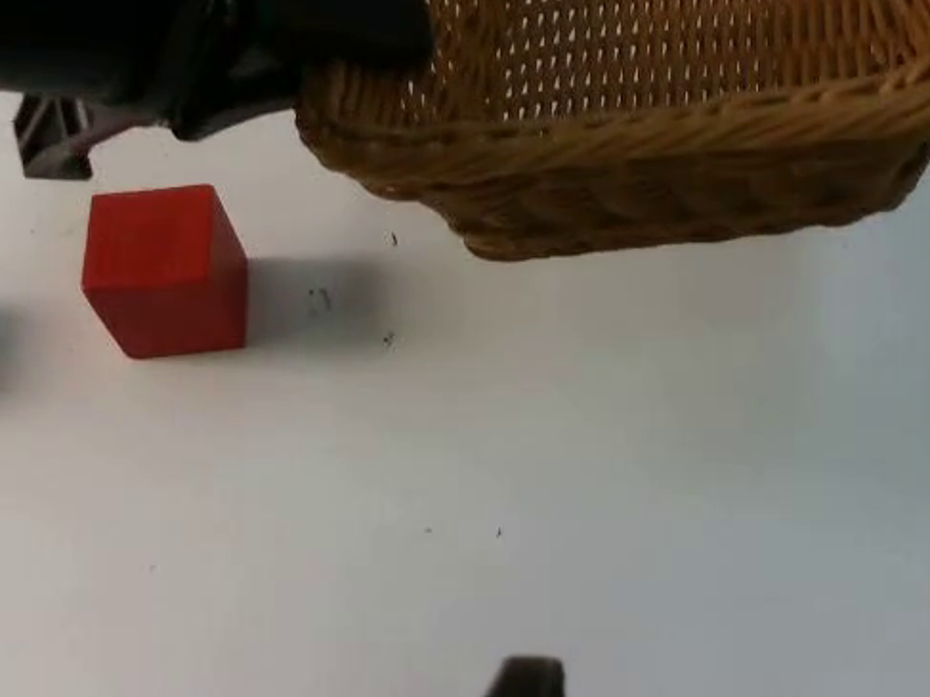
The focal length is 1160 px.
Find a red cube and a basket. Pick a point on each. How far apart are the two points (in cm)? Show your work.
Red cube: pixel (163, 283), depth: about 46.0 cm
Basket: pixel (625, 92), depth: about 38.8 cm
Gap in the image plane: about 18.8 cm
Depth gap = 46.0 - 38.8 = 7.2 cm
Distance = sqrt(gap in the image plane^2 + depth gap^2) = sqrt(18.8^2 + 7.2^2) = 20.1 cm
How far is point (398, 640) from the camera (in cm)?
43.7
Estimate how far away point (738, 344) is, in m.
0.501
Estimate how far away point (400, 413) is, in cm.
48.6
